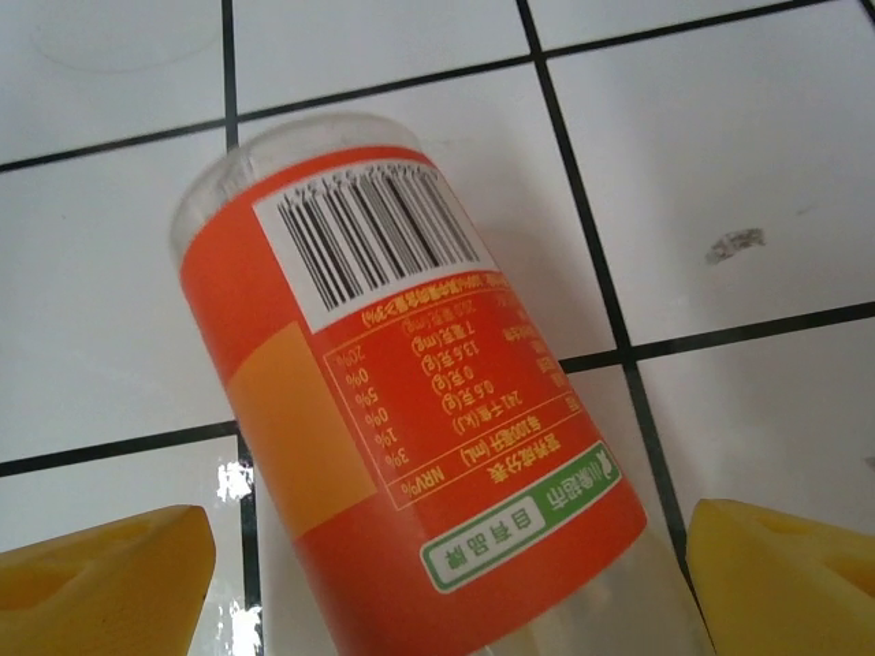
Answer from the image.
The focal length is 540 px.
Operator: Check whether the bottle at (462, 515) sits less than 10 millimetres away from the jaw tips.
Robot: no
